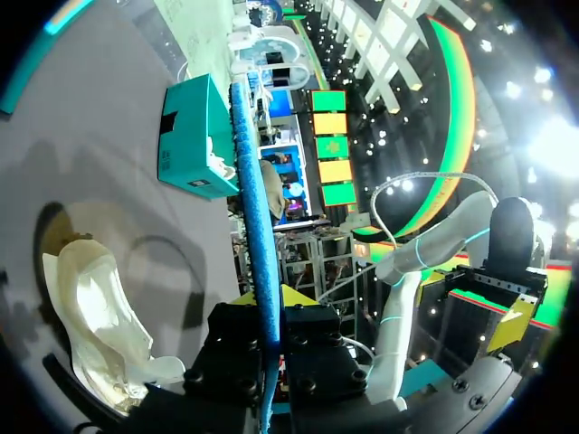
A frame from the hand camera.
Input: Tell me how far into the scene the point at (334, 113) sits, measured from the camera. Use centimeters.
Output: 698.5cm
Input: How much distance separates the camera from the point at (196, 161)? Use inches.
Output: 15.1in
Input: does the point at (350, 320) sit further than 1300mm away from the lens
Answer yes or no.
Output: yes
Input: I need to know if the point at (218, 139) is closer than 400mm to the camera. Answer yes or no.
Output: no
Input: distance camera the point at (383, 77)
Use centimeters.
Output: 426.5cm
